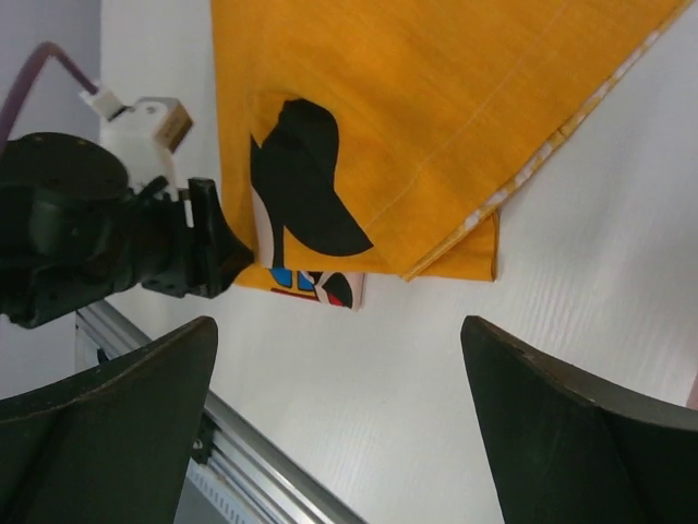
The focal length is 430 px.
<question>Next: the spot at pixel (147,253) or the spot at pixel (510,343), which is closer to the camera?</question>
<answer>The spot at pixel (510,343)</answer>
<question>whats closer to the camera the spot at pixel (160,130) or the spot at pixel (242,326)</question>
<answer>The spot at pixel (160,130)</answer>
<question>I want to know how far the spot at pixel (147,32) is from the camera. Answer in cm. Roughly is fine.</question>
<answer>50 cm</answer>
